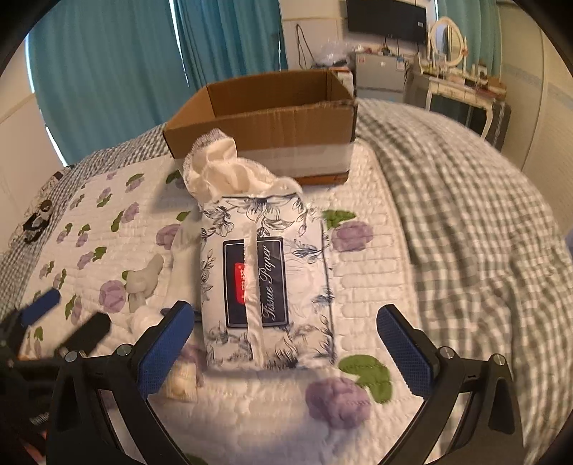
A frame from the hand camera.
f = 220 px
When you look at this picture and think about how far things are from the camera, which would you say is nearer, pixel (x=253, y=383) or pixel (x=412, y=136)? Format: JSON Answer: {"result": "pixel (x=253, y=383)"}
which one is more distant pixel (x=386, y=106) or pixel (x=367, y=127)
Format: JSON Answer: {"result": "pixel (x=386, y=106)"}
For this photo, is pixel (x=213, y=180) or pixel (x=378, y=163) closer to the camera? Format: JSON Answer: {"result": "pixel (x=213, y=180)"}
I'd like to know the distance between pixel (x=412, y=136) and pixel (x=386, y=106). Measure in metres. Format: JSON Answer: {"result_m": 0.208}
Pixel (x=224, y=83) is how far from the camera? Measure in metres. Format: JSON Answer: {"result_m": 0.298}
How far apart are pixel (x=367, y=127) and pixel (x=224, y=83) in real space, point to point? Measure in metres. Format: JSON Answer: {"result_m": 0.270}
